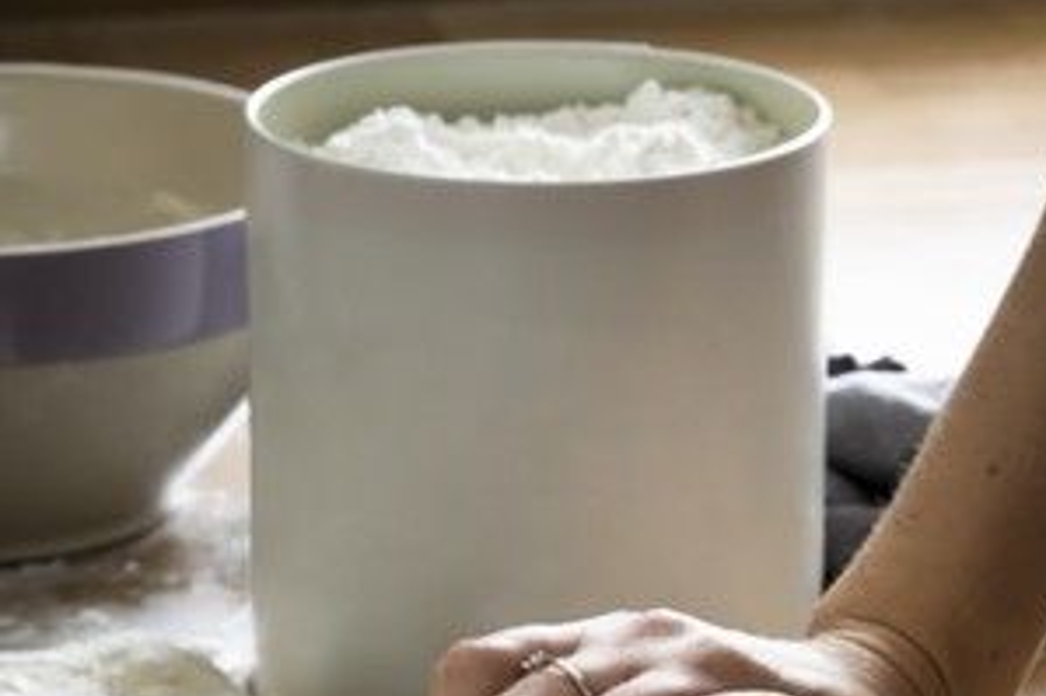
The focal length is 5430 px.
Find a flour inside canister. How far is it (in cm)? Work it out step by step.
Location: (561, 138)
Endpoints: (323, 148), (778, 131)
Span in pixels = sqrt((778 - 323)**2 + (148 - 131)**2) = 455 px
Physical span ~ 15.3 cm
Depth = focal length * physical span / span in pixels = 5430 * 15.3 / 455 = 182.6 cm
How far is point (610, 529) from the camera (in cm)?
180.7
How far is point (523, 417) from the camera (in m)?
1.786
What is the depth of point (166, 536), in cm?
202.5
